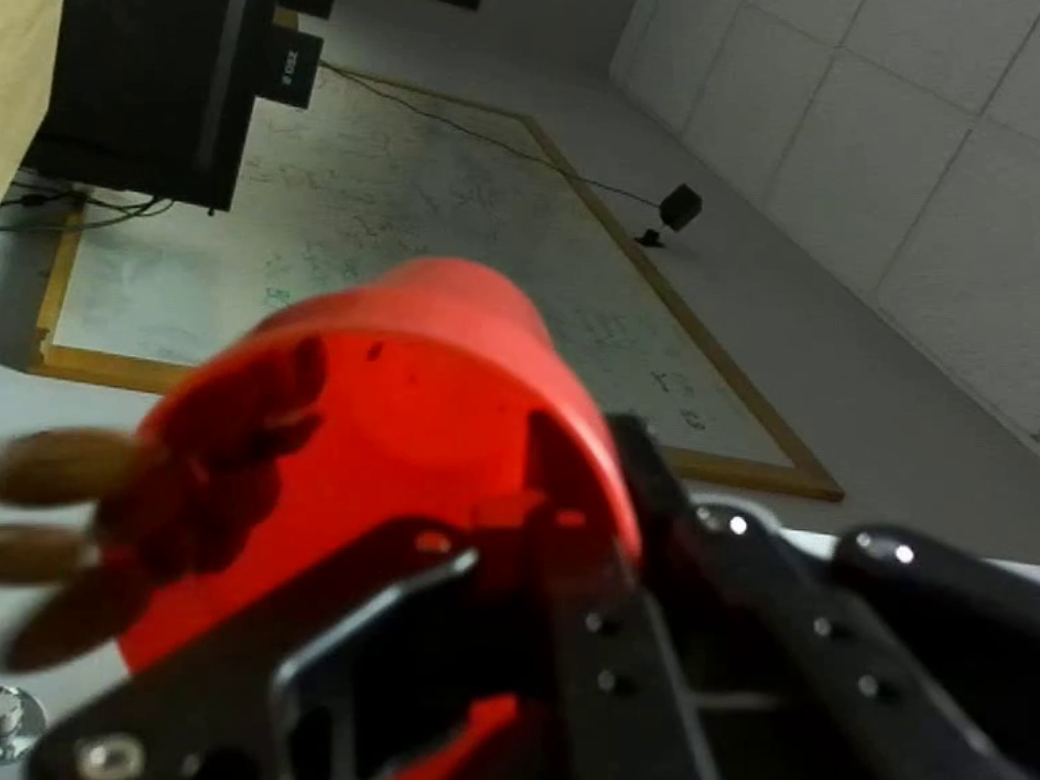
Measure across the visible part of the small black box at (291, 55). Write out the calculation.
Actual size: about 8.2 cm
Endpoints: (280, 102), (298, 30)
Apparent size = sqrt((298 - 280)^2 + (102 - 30)^2) = 74 px
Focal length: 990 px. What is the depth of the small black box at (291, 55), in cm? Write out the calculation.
Depth = focal length * actual size / apparent size = 990 * 8.2 / 74 = 109.7 cm
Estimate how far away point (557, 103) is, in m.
2.27
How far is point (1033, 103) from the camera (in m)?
1.43
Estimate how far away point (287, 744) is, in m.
0.10
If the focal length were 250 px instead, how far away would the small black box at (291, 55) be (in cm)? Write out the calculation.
Depth = focal length * actual size / apparent size = 250 * 8.2 / 74 = 27.7 cm
